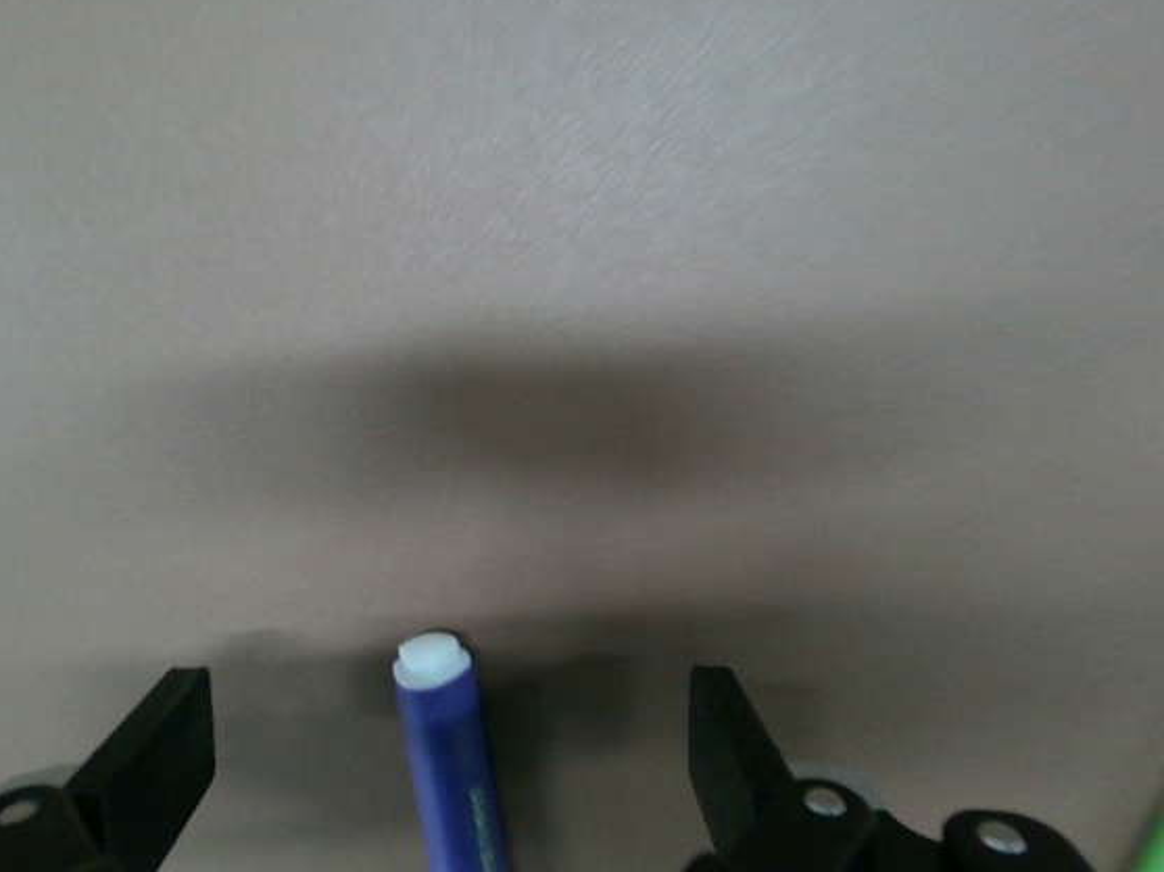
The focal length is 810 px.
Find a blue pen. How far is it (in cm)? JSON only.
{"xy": [434, 668], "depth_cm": 15.0}
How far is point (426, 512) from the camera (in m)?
0.153
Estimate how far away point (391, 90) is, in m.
0.143
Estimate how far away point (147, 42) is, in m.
0.146
